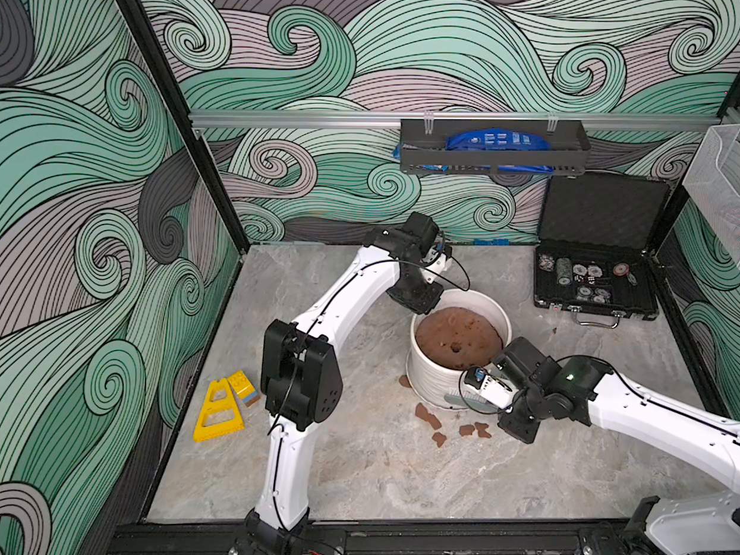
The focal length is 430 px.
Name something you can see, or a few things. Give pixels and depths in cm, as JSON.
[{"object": "black open poker chip case", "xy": [597, 227], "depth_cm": 115.2}, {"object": "blue cable coil", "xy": [491, 141], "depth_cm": 93.9}, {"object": "black front base rail", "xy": [195, 541], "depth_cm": 77.2}]
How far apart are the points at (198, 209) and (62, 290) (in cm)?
42.2
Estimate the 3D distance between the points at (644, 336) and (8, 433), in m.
1.175
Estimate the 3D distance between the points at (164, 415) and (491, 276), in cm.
82.5
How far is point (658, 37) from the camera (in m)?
0.863
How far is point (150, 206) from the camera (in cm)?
86.8
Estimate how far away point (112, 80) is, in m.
0.769
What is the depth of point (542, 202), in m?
1.146
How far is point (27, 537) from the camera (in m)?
0.598
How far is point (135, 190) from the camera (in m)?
0.826
